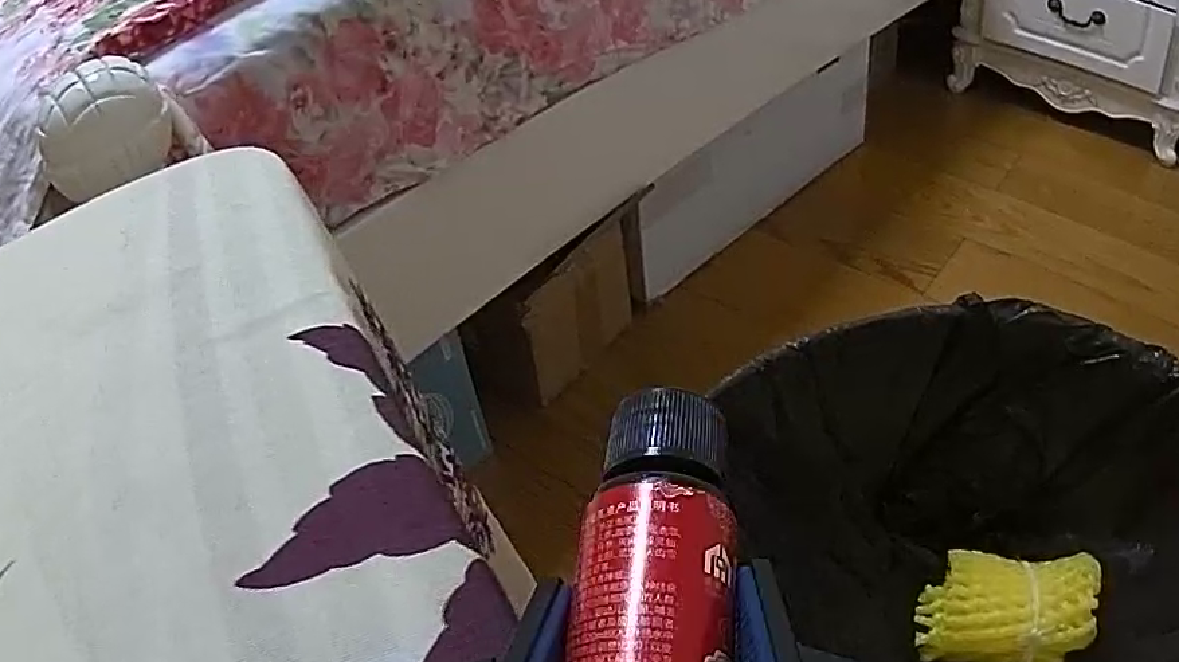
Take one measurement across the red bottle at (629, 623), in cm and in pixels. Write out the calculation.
True span ≈ 2.1 cm
Endpoints: (568, 621), (732, 629)
Apparent span = √((732 − 568)² + (629 − 621)²) = 164 px
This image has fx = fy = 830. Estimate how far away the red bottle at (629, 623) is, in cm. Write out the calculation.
Depth = focal length × true span / apparent span = 830 × 2.1 / 164 = 10.6 cm
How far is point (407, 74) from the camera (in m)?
0.618
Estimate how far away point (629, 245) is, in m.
1.068
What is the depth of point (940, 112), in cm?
157.4
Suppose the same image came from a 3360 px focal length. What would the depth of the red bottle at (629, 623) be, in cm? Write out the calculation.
Depth = focal length × true span / apparent span = 3360 × 2.1 / 164 = 43.0 cm
